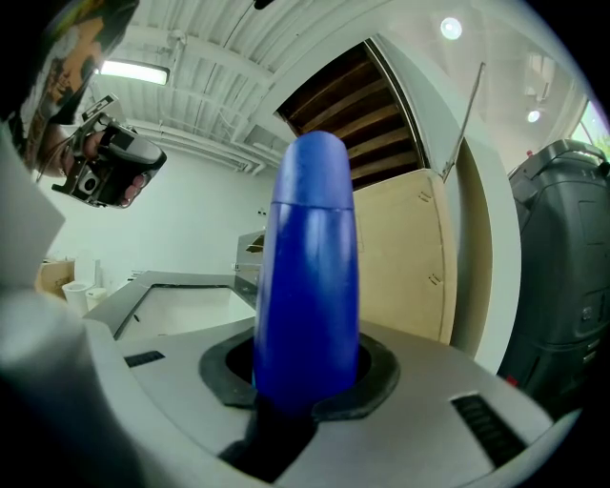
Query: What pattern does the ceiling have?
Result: The white ceiling has parallel ridges running along it.
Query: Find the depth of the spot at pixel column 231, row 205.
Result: 2.38 metres
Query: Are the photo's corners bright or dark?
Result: The corners are dark, as is common with a wide fisheye lens.
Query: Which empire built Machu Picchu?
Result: The Inca Empire built Machu Picchu in the 15th century.
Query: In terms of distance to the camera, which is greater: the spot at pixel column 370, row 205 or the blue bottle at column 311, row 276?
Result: The spot at pixel column 370, row 205
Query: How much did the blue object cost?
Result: Can't tell from a photo.
